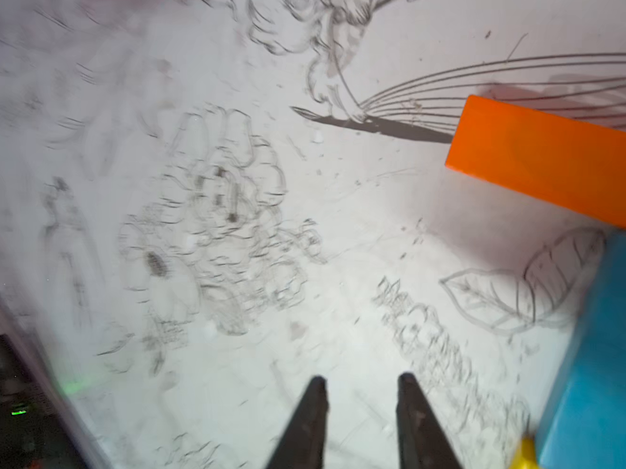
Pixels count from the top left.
(1) What is the depth value of the surface at (197,55) (centimetres)? Tell me briefly.
Solution: I'd estimate 21.1 cm.
(2) What's the distance to the surface at (96,104) from the camera position (centimetres)? Tell me briefly.
Solution: Maybe 27.4 cm.
(3) Checking: how far is the surface at (451,24) from my camera right now (centimetres)? Tell me briefly.
Solution: Depth: 12.6 cm.
(4) Work out how far the surface at (97,109) is from the camera's viewpoint. Measure in centimetres. Tell me briefly.
Solution: It's roughly 27.4 cm from the lens.
(5) What distance separates the surface at (474,456) from the camera (centimetres)? Tell me briefly.
Solution: 14.2 cm or so.
